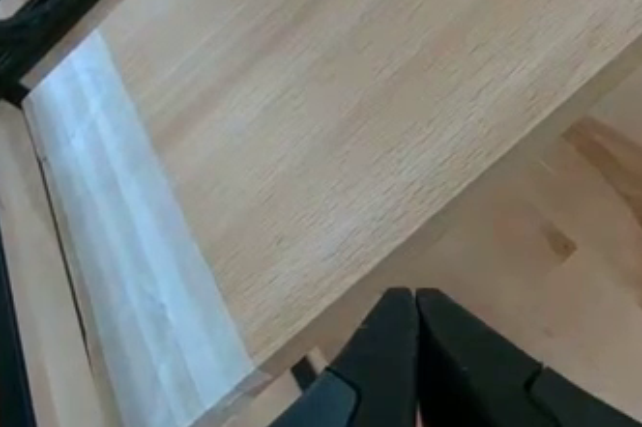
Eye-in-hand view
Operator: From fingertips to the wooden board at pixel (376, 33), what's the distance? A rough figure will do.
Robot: 11cm
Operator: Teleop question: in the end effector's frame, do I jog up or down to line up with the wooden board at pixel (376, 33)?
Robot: up
